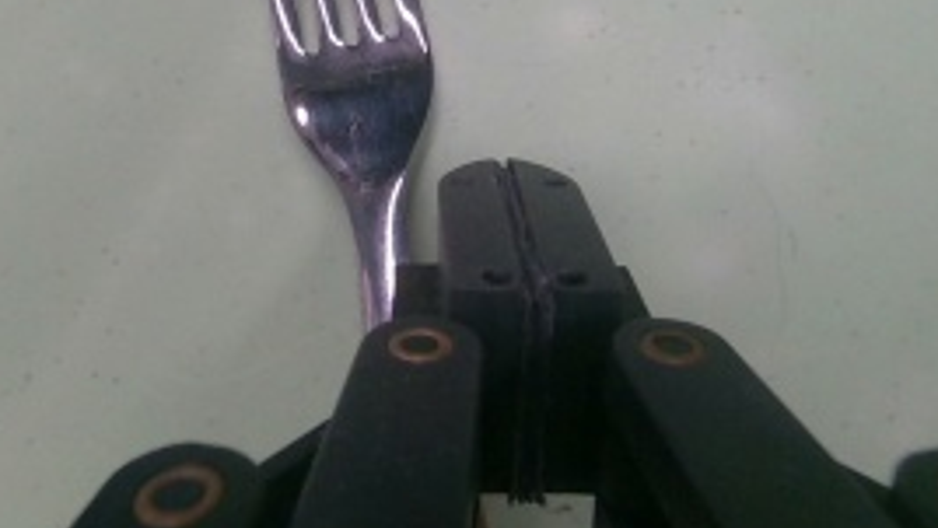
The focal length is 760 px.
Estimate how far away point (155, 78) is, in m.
0.124
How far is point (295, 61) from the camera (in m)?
0.122
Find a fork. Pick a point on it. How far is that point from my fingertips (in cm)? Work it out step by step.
Where the fingertips would meet: at (493, 225), depth ≈ 11.2 cm
Fork: at (358, 85), depth ≈ 12.0 cm
Ahead = object depth - fingertip depth = 12.0 - 11.2 = 0.8 cm
Right of the fingertips ≈ -2.1 cm
Down from the fingertips ≈ -2.2 cm
Total distance = √(ahead² + right² + down²) = √(0.8² + (-2.1)² + (-2.2)²) = 3.1 cm
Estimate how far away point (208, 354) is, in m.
0.112
